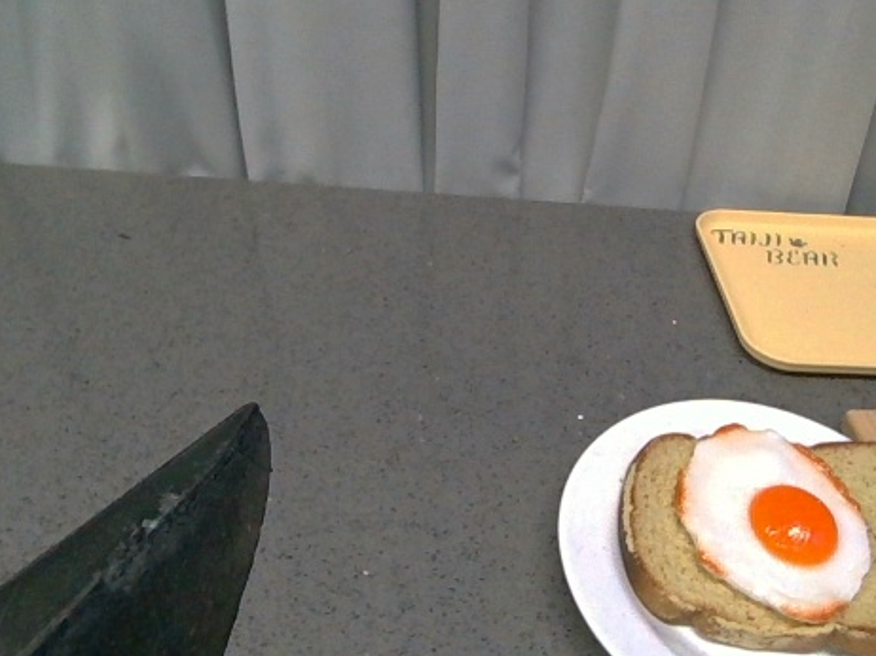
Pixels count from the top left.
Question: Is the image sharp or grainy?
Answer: Somewhat grainy

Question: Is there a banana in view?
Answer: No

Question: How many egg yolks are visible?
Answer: One

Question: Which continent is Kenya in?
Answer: Kenya is in Africa.

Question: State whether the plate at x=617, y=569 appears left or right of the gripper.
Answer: right

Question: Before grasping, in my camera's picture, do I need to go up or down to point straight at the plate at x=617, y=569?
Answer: down

